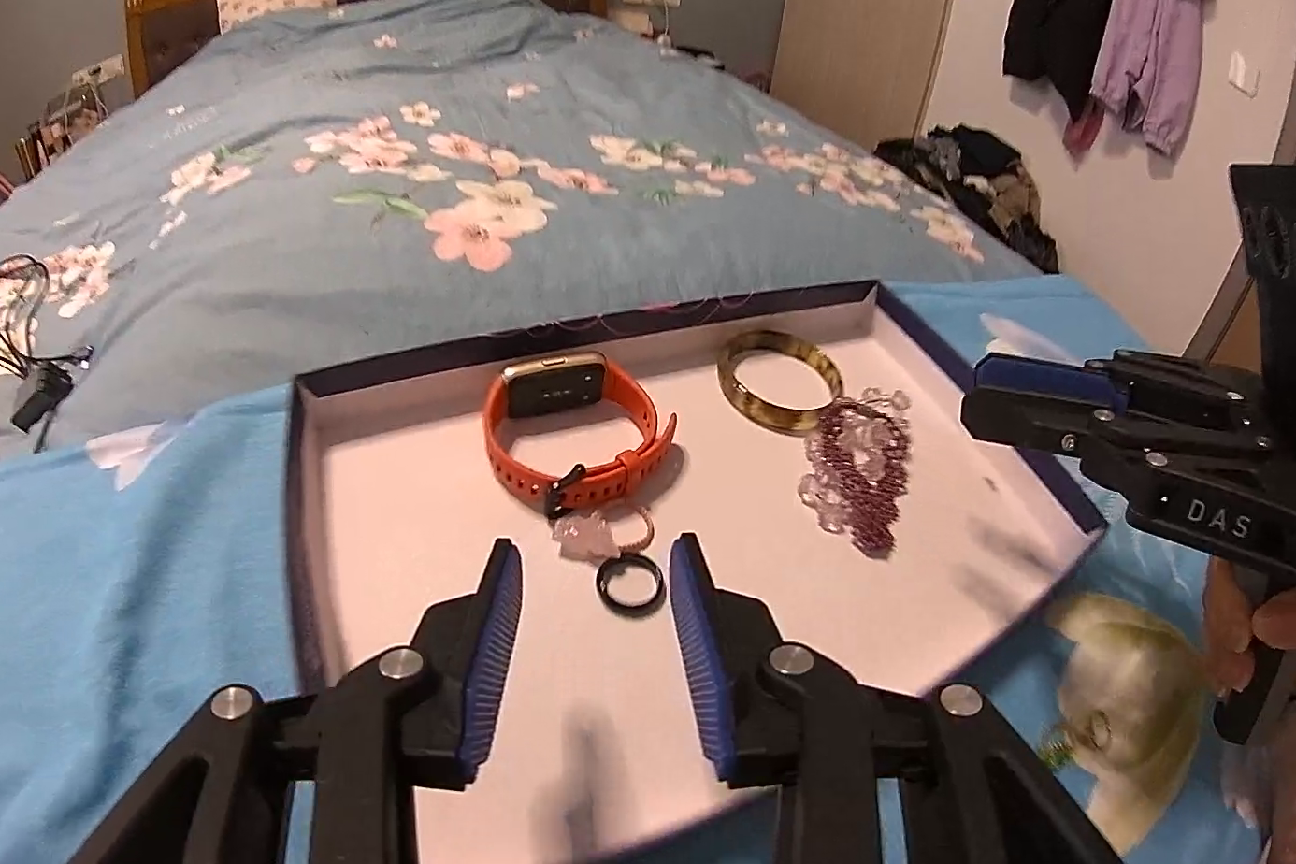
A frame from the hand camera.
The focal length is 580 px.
- Hey, how wide's the orange watch? Answer in a sentence.
- I'd say 6.7 centimeters.
- Find the distance between the shallow white tray at (x=595, y=768) and the orange watch at (x=553, y=383). Tell me briefly.
- Roughly 14.1 centimeters.
- Which one is closer up, the shallow white tray or the orange watch? Answer in a sentence.
- Pretty sure it's the shallow white tray.
